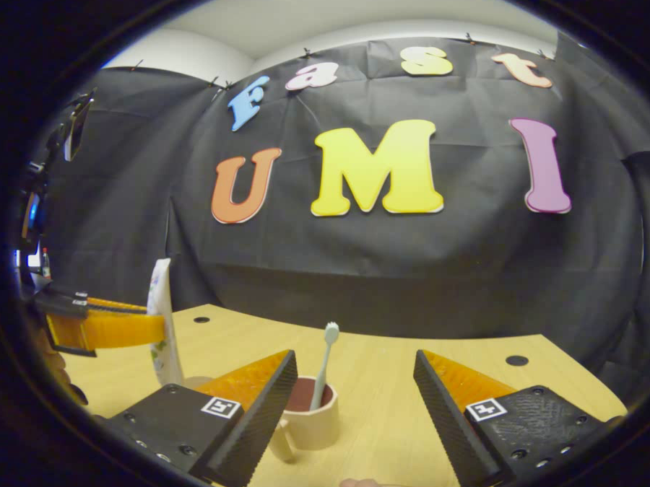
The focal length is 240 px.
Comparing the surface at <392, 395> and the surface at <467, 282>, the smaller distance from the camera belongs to the surface at <392, 395>.
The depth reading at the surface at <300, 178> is sixty-eight centimetres.
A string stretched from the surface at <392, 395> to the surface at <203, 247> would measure eighty-two centimetres.
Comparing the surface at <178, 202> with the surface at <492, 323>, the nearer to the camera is the surface at <492, 323>.
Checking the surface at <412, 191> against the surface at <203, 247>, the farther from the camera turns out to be the surface at <203, 247>.
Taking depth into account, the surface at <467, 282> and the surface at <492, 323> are fifteen centimetres apart.
